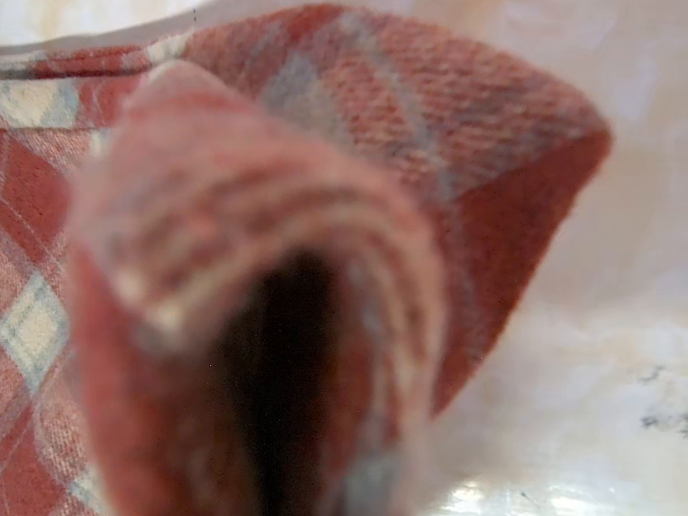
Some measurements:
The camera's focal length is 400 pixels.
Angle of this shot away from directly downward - 15°
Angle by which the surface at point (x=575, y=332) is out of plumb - 90°
